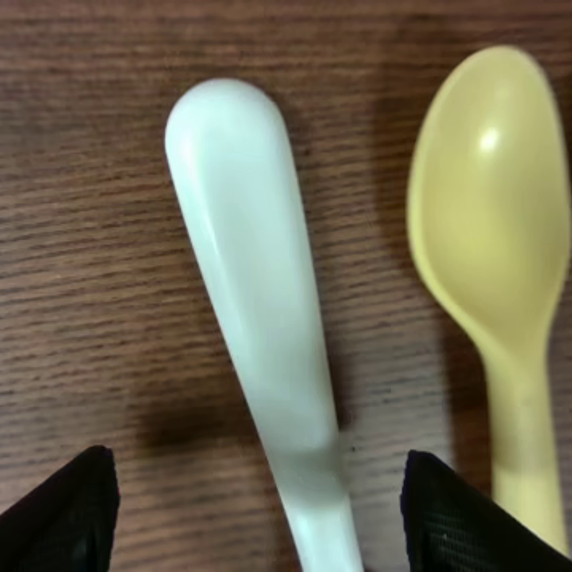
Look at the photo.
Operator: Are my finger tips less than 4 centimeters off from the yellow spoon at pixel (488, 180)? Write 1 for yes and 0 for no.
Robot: 0
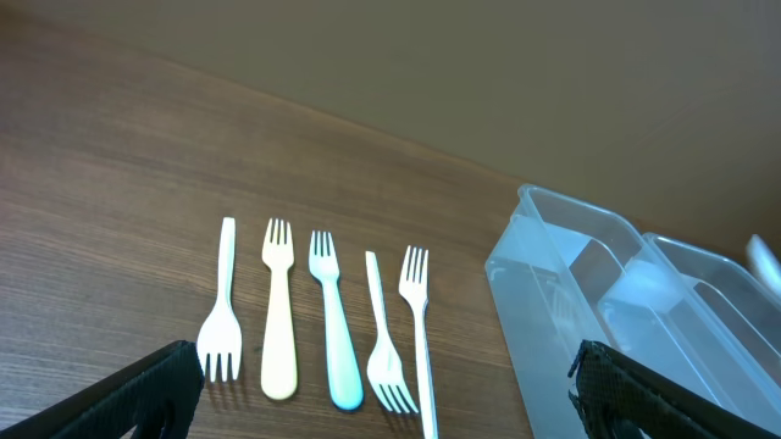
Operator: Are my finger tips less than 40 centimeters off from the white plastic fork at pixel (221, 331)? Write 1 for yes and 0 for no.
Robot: 1
